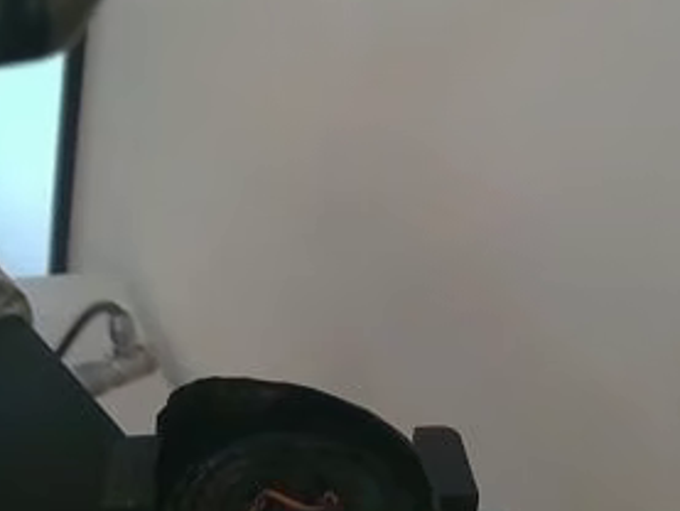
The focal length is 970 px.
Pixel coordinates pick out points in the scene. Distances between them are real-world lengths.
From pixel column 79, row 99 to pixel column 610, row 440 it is six hundred sixty-six millimetres.
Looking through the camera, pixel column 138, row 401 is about six hundred thirty-six millimetres away.
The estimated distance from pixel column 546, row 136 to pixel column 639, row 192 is forty-seven millimetres.
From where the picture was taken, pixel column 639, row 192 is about three hundred one millimetres away.
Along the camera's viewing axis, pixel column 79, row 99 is eight hundred sixty-two millimetres out.
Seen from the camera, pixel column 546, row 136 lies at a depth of three hundred thirty-seven millimetres.
